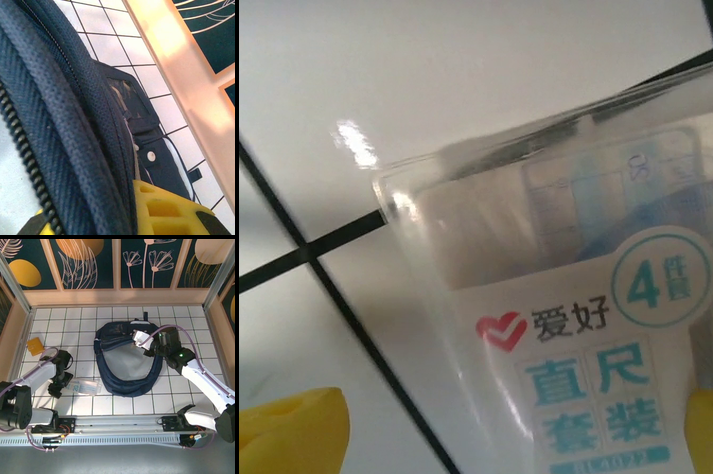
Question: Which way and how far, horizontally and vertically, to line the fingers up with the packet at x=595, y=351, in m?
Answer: Right 0.020 m, up 0.006 m

